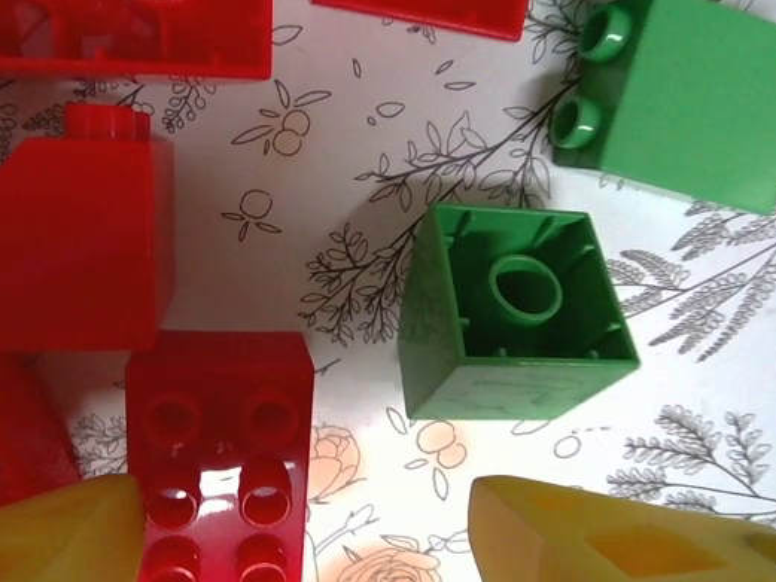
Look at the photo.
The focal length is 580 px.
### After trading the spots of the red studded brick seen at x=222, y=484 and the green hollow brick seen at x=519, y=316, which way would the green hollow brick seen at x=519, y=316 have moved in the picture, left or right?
left

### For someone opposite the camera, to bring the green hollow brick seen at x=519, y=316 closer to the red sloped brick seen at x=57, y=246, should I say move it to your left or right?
right

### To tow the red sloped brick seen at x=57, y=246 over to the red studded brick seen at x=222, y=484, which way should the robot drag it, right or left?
right

